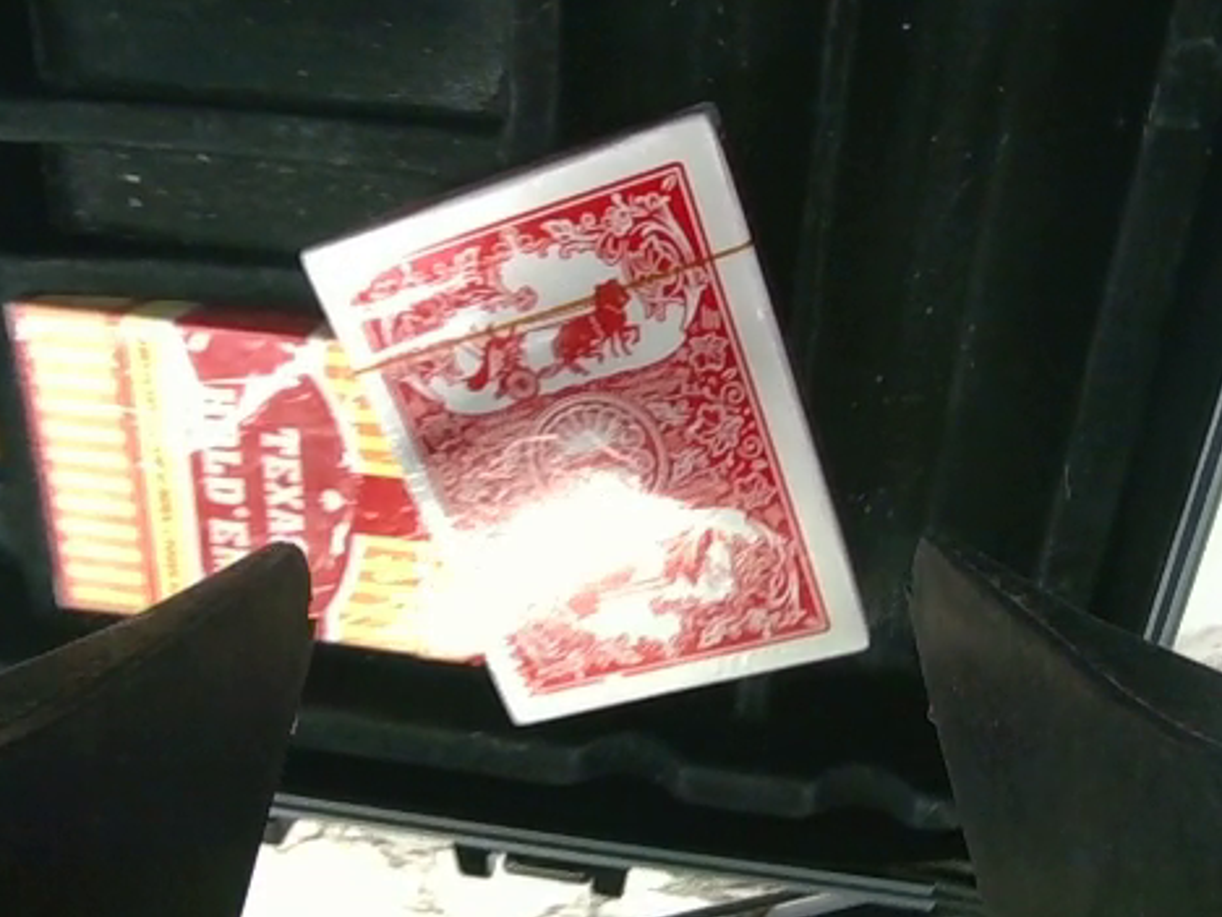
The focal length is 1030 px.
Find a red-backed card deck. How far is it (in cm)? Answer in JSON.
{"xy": [557, 335], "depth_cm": 15.5}
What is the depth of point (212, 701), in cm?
11.5
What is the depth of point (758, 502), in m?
0.161
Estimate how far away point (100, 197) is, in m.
0.194
